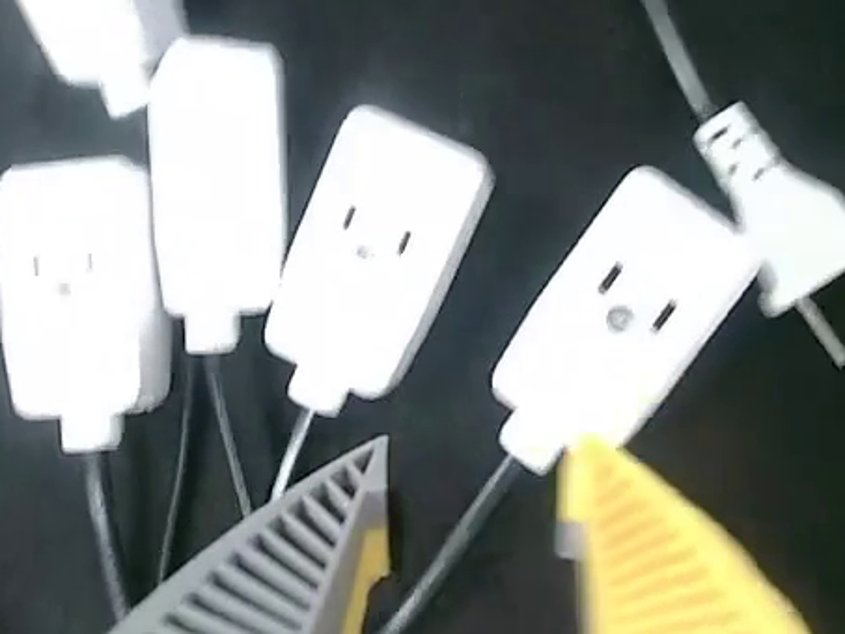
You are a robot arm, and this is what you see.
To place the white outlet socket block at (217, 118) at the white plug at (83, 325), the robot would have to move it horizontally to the left in the image.
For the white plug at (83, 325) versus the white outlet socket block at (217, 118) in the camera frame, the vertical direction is down.
